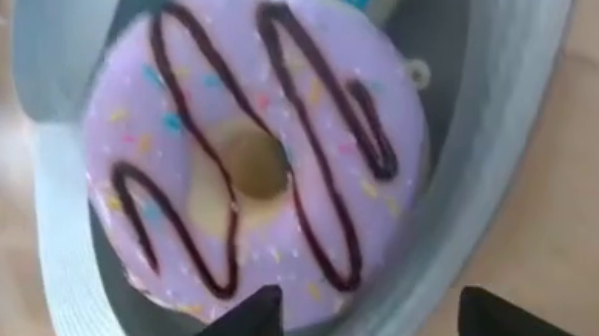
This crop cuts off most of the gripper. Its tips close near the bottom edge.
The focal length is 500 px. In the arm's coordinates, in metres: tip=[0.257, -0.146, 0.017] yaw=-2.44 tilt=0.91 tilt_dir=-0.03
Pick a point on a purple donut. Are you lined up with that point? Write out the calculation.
Purple donut: at (255, 131)
Spot straight below the gripper: (438, 325)
Offset right in the image ≈ -0.013 m
Offset up in the image ≈ 0.041 m
Image right, in the arm's axes = (cos(yaw), sin(yaw)) = (cos(-2.44), sin(-2.44)) = (-0.764, -0.645)
Image up, in the arm's axes = (-sin(yaw), cos(yaw)) = (0.645, -0.764)
Move = offset right × image right + offset up × image up = -0.013 × (-0.764, -0.645) + 0.041 × (0.645, -0.764) = (0.036, -0.023) m
Target = tip + move = (0.257, -0.146) + (0.036, -0.023) = (0.293, -0.169) m
Distance to move = √(0.036² + (-0.023)²) = 0.043 m
Lined up (within 0.02 m)? 0.043 ≥ 0.02, so no
